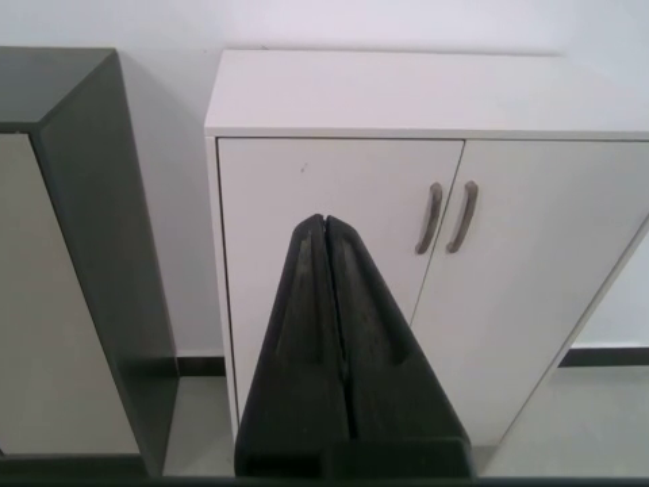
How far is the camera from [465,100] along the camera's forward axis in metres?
0.503

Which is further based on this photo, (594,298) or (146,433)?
(146,433)

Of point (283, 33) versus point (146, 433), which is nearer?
point (283, 33)

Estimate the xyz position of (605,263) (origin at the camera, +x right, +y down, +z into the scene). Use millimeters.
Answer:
(338, 24, 574)

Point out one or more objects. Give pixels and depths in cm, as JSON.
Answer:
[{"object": "white cabinet", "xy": [452, 176], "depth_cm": 47.4}]

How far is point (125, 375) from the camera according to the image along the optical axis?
0.650m

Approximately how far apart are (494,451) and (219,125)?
2.684 feet

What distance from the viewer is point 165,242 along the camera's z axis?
0.821 meters

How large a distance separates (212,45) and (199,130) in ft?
0.428

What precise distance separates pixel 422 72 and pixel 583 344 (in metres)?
0.954

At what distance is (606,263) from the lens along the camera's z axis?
0.574m

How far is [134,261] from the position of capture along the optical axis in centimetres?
69.5

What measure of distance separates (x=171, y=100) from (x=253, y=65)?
172 mm

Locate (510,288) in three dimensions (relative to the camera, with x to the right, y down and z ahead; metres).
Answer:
(0.233, 0.058, 0.590)

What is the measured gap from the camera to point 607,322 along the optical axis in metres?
1.167

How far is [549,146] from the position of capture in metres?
0.465

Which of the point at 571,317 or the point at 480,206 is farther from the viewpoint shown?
the point at 571,317

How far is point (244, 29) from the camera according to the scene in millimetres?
614
